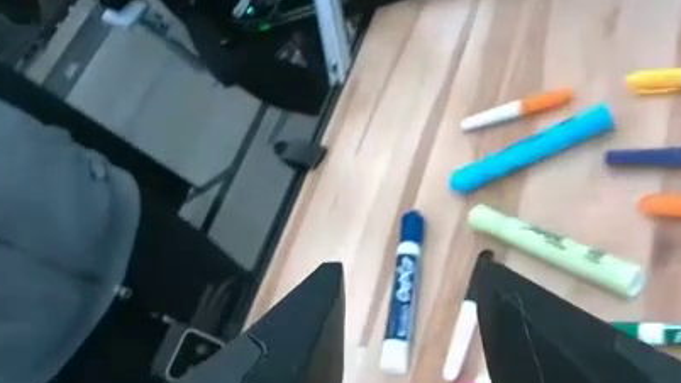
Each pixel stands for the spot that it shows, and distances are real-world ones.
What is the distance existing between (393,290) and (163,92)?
3.06 m

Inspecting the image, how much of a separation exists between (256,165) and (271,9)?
4.697ft

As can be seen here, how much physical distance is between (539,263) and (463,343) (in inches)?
2.76

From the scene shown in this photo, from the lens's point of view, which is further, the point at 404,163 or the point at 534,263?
the point at 404,163

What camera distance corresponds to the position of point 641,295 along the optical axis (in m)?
0.30

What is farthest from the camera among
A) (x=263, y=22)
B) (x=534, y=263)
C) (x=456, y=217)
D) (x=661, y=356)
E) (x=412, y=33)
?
(x=263, y=22)

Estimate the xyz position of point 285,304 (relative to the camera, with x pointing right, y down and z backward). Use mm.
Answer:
(-9, 18, -86)

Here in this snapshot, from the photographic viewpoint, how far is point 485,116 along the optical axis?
16.83 inches

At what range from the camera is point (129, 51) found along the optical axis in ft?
11.41

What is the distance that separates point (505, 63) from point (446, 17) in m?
0.11

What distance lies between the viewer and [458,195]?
0.42 m

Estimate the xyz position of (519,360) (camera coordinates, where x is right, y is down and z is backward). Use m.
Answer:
(0.028, 0.026, -0.084)

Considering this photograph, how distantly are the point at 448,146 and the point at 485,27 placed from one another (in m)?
0.13

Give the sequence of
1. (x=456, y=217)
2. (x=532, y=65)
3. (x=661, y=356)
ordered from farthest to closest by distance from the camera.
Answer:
1. (x=532, y=65)
2. (x=456, y=217)
3. (x=661, y=356)

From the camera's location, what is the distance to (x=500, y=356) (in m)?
0.09

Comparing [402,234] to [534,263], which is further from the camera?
[402,234]

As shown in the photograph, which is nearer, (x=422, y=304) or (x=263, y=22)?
(x=422, y=304)

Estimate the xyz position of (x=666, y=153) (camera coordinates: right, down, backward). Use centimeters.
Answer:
(19.7, -2.3, -32.3)

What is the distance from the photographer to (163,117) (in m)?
3.00

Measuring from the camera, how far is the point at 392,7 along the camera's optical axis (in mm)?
613

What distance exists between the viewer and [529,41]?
454 mm

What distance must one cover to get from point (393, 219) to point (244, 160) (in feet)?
6.10

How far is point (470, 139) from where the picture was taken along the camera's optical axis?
439mm
